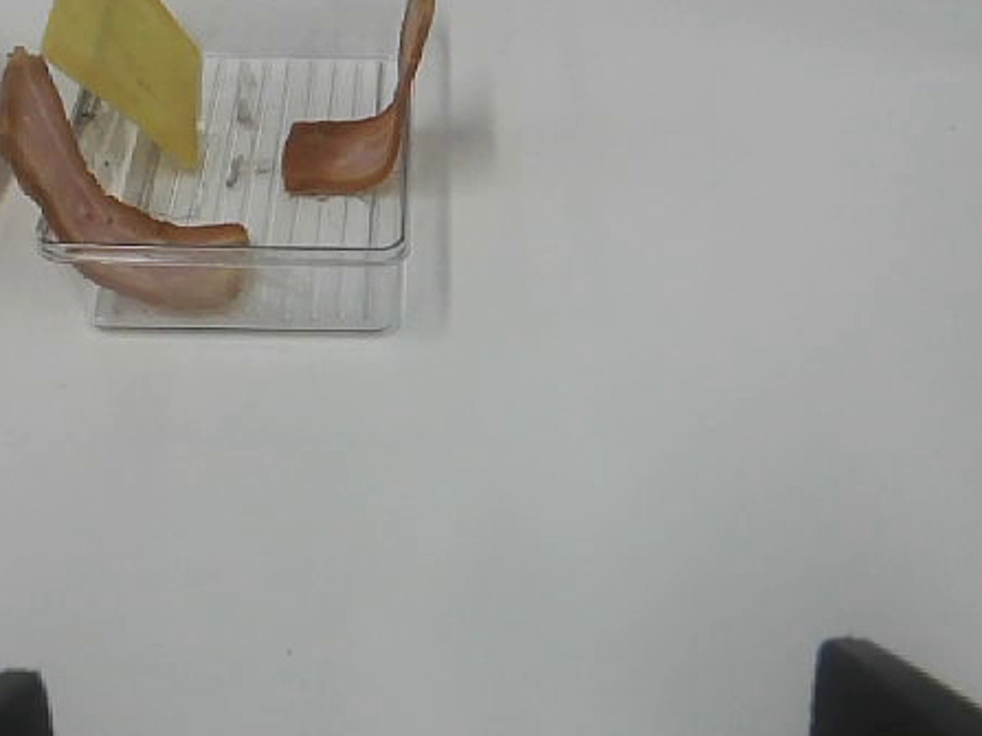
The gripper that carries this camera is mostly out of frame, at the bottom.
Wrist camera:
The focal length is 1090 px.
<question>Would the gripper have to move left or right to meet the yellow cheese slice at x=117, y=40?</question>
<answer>left</answer>
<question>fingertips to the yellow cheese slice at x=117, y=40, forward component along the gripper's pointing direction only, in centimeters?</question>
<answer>38</answer>
